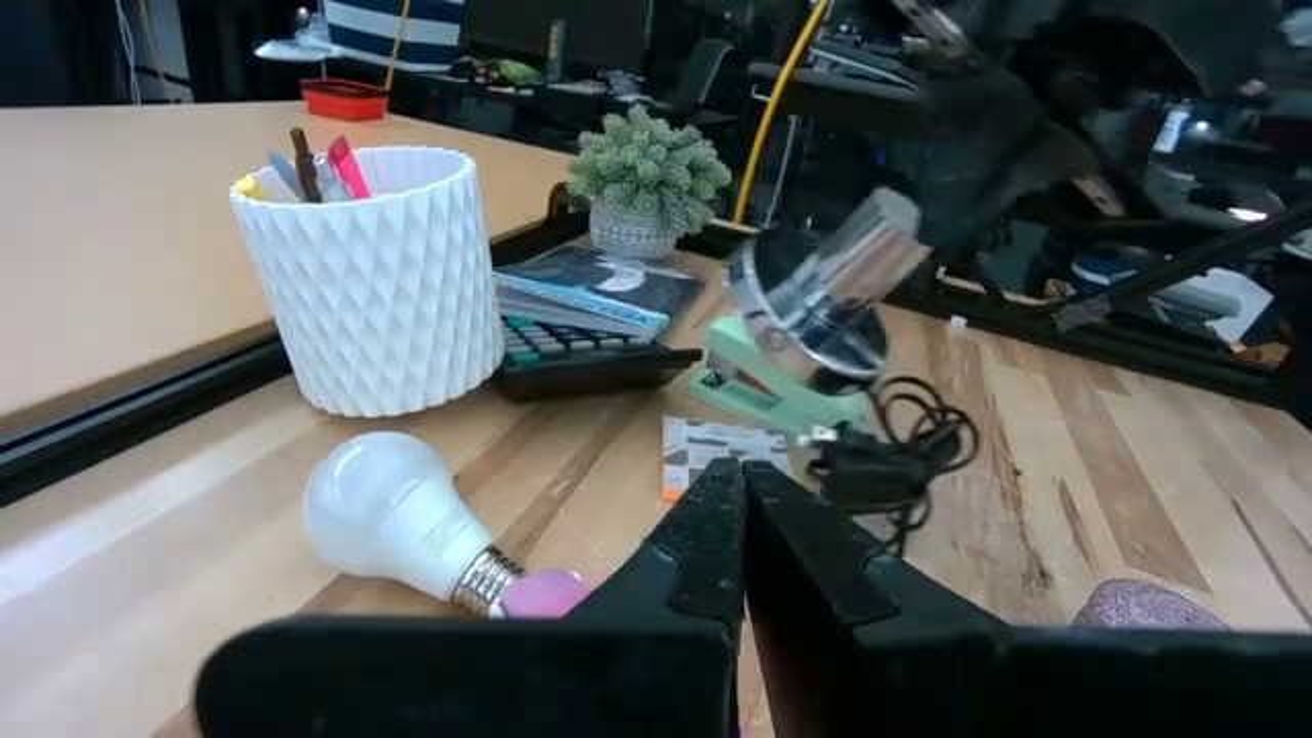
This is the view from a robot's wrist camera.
### A time-of-flight sensor at the camera times light round trips. Which gives the shorter round trip: the calculator or the white lightbulb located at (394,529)?
the white lightbulb

### Advising a photographer using on-camera flash on two matching objects: which risks being overexposed, the white lightbulb or the calculator?
the white lightbulb

### Were the photo printed and hung upside down on a wall, which of the white lightbulb or the calculator would be seen nearer the floor?
the calculator

